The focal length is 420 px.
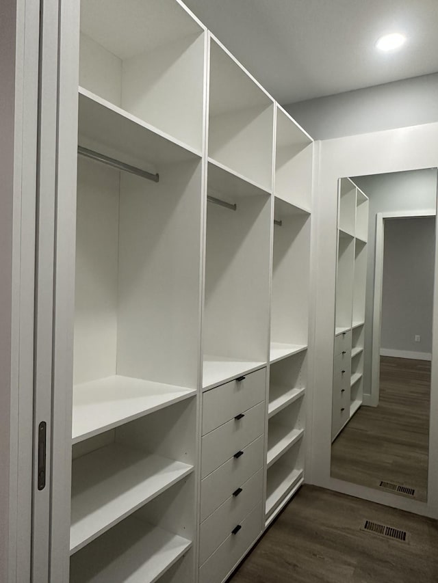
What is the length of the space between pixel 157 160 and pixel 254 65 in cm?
140

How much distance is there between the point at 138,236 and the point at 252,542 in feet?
5.30

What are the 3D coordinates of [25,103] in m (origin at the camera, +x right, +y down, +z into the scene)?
(-0.40, -0.39, 0.86)

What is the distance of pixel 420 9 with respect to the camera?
202 cm

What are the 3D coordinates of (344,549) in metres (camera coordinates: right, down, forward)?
(0.64, 1.31, 2.12)

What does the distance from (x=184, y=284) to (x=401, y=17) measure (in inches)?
69.0

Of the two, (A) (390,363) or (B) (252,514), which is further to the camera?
(A) (390,363)

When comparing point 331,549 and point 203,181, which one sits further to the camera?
point 331,549

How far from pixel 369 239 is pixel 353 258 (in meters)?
0.16

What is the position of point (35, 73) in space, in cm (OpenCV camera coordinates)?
(-39, -46, 88)

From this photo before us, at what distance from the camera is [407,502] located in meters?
2.51

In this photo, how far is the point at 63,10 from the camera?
0.92 metres

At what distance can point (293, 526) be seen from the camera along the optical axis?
7.62 feet

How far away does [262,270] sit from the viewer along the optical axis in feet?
7.20

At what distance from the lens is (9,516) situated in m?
0.87

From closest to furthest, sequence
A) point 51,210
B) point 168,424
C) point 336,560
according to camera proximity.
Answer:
point 51,210
point 168,424
point 336,560

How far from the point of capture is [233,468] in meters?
1.89

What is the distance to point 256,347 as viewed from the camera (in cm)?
220

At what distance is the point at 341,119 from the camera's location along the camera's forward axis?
2.90 m

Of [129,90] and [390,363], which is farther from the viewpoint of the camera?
[390,363]

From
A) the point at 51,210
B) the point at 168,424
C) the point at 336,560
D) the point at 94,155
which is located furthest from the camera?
the point at 336,560

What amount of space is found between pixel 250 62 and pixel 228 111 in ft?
1.79

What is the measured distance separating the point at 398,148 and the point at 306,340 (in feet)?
4.36
